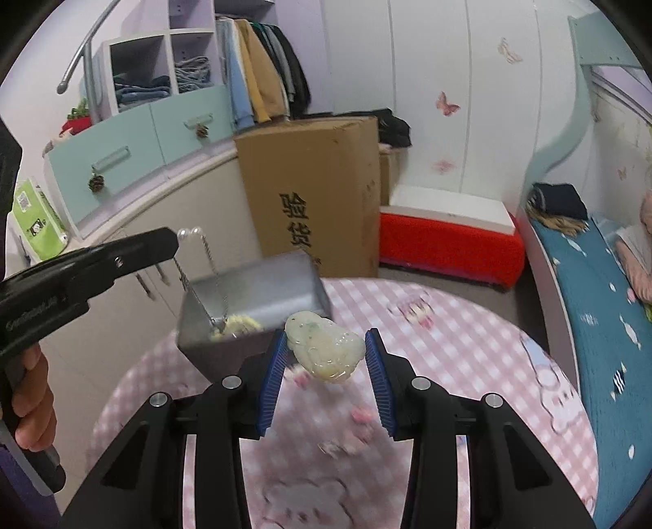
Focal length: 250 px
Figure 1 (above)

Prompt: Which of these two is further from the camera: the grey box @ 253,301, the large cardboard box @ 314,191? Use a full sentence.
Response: Between the grey box @ 253,301 and the large cardboard box @ 314,191, the object deeper in the scene is the large cardboard box.

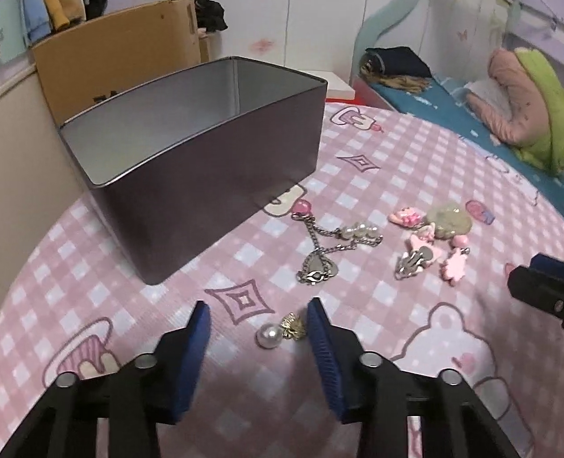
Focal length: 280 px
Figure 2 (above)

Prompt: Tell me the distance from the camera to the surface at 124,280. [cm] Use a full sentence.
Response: The z-distance from the camera to the surface at 124,280 is 13.1 centimetres.

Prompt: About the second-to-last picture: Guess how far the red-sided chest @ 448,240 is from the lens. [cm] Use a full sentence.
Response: The camera sees the red-sided chest @ 448,240 at a depth of 108.7 centimetres.

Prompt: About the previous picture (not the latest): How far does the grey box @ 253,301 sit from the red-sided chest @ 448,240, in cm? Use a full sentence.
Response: Taking depth into account, the red-sided chest @ 448,240 and the grey box @ 253,301 are 104.9 centimetres apart.

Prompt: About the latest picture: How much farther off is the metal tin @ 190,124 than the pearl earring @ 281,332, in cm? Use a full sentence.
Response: Measured from the camera, the metal tin @ 190,124 sits behind the pearl earring @ 281,332 by 7.7 centimetres.

